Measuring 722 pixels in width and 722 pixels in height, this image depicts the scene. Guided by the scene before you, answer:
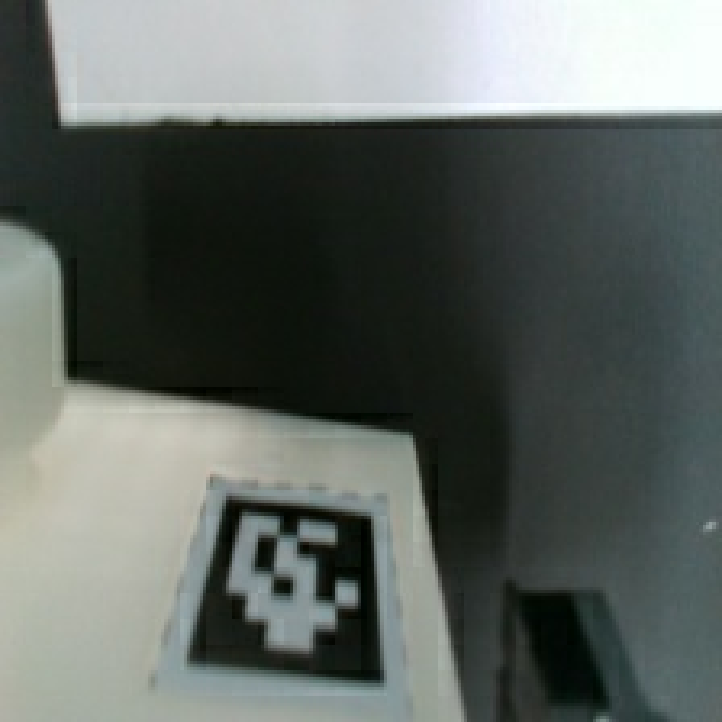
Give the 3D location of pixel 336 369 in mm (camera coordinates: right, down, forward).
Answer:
(-5, 1, 90)

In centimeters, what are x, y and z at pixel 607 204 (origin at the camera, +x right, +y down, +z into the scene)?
(4.1, -1.4, 8.6)

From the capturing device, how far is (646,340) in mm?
89

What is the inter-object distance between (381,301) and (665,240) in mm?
49

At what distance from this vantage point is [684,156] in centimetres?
8.6

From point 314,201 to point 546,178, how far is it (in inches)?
1.54

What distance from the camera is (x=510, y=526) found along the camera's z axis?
0.095 meters

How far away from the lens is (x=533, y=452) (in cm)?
9.2

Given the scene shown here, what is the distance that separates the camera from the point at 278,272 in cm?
8.8

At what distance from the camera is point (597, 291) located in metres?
0.088

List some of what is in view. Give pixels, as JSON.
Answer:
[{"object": "white strip", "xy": [388, 59]}]

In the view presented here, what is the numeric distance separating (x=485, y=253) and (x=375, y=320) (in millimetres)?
20

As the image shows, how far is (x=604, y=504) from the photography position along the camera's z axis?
95mm

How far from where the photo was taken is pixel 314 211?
0.086 meters

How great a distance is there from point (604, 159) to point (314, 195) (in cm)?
4.9
